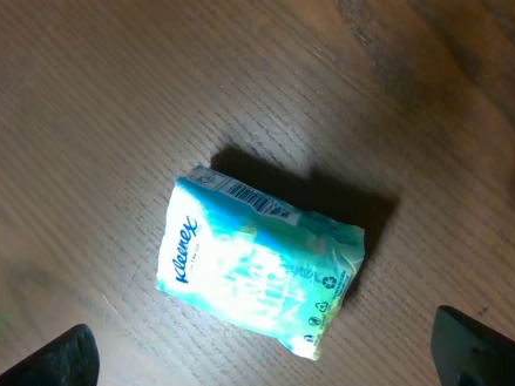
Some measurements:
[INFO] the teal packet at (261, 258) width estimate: 0.071 m
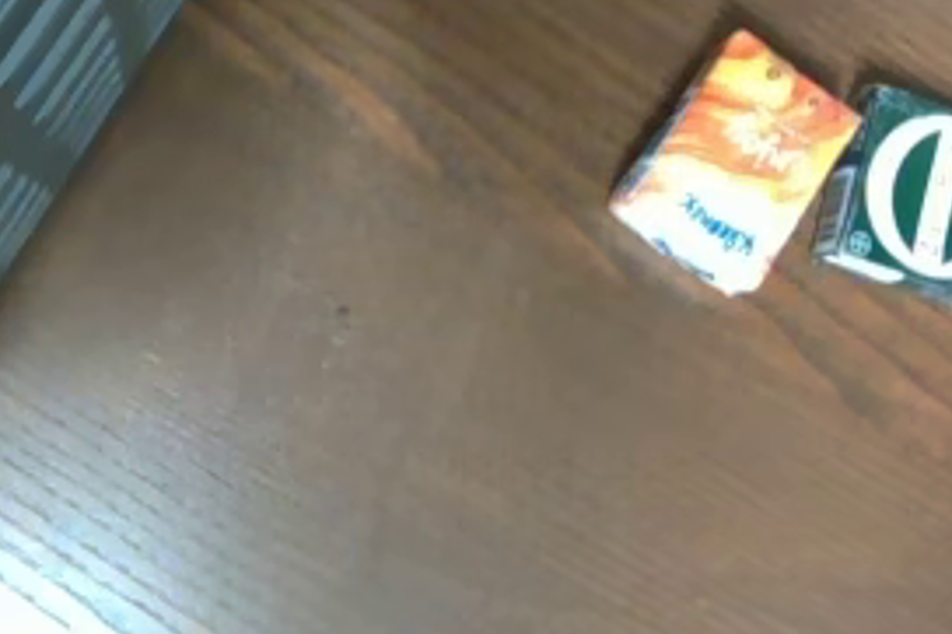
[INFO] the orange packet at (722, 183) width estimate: 0.053 m
